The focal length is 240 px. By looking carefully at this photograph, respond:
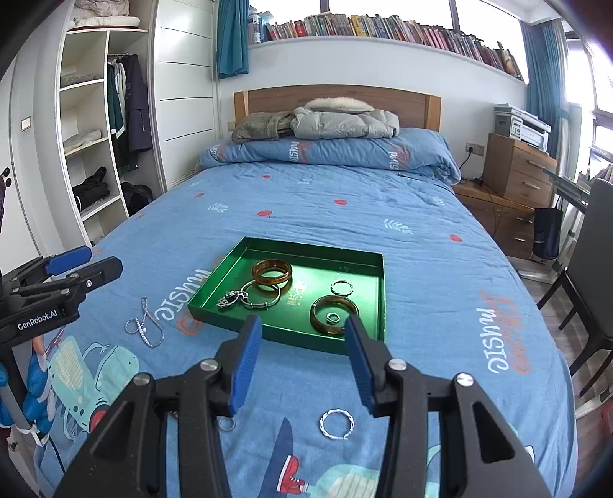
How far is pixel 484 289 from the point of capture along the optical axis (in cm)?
38.7

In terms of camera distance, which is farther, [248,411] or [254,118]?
[254,118]

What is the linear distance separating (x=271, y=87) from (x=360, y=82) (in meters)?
0.658

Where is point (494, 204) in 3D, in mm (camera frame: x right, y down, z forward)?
(1250, -348, 1135)

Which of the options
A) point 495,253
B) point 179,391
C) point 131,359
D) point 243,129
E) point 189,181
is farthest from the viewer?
point 243,129

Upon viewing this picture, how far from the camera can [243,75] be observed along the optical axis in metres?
1.425

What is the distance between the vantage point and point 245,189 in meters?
0.892

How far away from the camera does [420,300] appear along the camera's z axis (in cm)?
37.8

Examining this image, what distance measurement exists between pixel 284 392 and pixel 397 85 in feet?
5.994

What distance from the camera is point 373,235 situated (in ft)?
1.897

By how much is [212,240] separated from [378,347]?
1.784ft

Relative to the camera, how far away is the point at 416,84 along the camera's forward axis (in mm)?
1181

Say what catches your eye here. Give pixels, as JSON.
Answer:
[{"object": "twisted hoop", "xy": [337, 423]}]

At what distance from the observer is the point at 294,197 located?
79.4 centimetres

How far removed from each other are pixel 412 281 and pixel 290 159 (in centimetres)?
103.0

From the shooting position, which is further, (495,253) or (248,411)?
(495,253)

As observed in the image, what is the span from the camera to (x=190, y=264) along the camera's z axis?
1.562ft

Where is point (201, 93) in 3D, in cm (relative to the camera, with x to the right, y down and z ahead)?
(-80.6, -130.2, 139.5)
